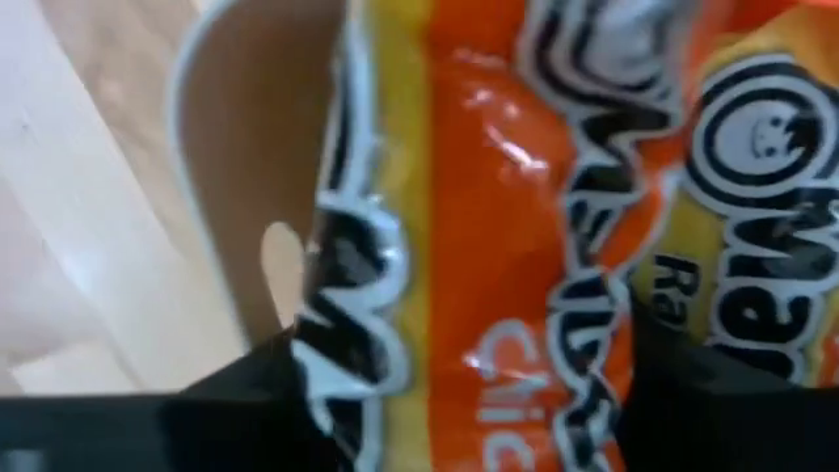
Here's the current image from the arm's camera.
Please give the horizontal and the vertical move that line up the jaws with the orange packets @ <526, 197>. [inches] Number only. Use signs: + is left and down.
-0.1, -1.6
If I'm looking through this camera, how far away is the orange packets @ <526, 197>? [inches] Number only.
2.1
